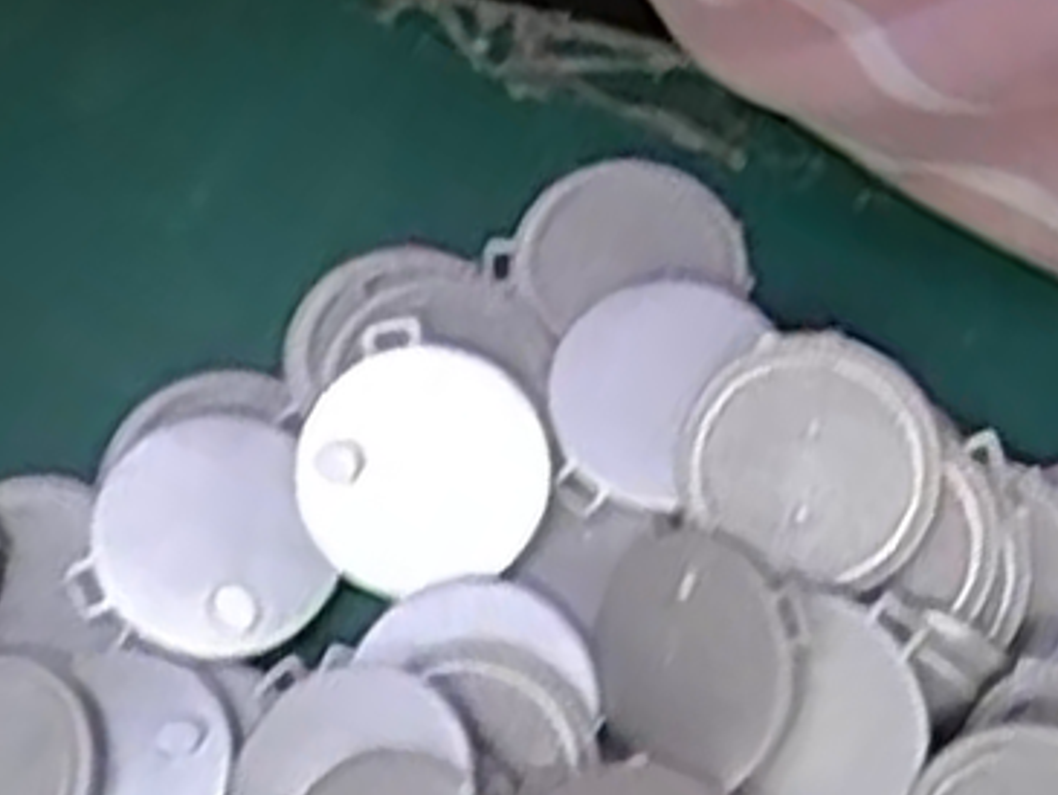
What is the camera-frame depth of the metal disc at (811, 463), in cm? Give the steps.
Edge pixels: (680, 461), (945, 461)
True size parallel to the image plane ≈ 4.1 cm
Size in the image = 945 - 680 = 265 px
Focal length ≈ 1980 px
Depth = focal length × true size / size in the image = 1980 × 4.1 / 265 = 30.6 cm
